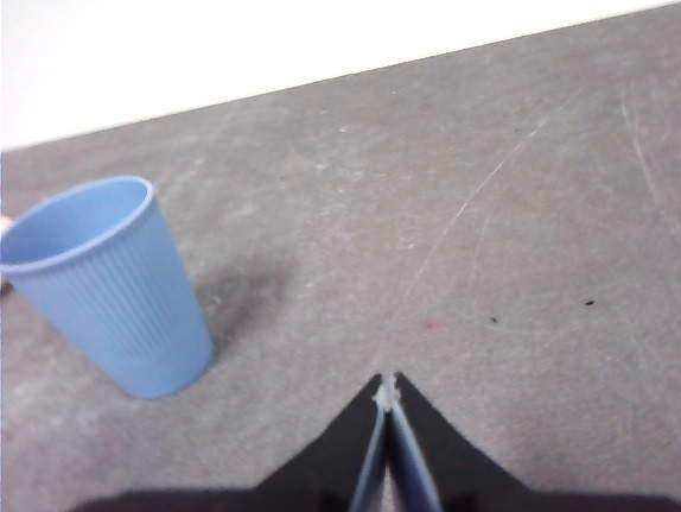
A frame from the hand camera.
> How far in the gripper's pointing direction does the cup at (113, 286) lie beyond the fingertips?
125mm
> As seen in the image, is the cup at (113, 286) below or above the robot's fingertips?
above
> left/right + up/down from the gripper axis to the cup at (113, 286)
132mm left and 22mm down
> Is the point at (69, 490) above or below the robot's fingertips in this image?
below
